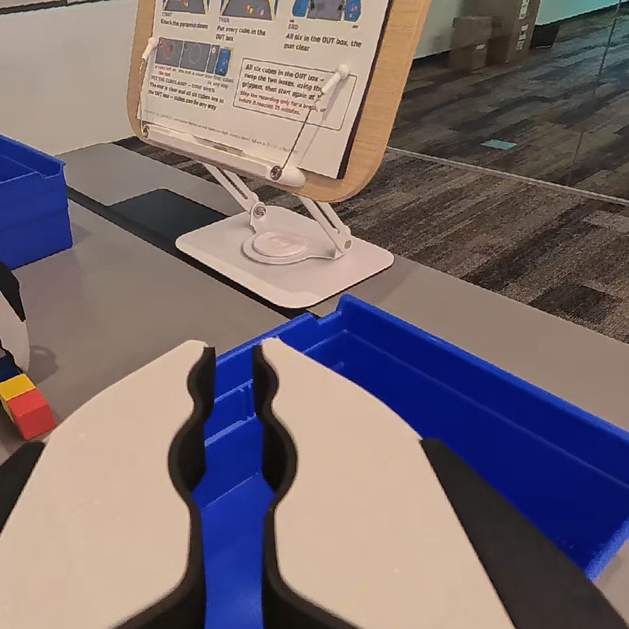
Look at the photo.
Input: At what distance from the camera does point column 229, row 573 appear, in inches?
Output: Looks like 12.8 inches.
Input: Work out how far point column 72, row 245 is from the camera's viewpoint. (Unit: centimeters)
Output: Maybe 69.6 centimeters.
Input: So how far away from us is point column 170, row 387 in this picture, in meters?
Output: Somewhere near 0.107 meters.
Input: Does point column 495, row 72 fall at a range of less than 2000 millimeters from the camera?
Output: No
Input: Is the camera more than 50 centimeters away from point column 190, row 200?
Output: Yes
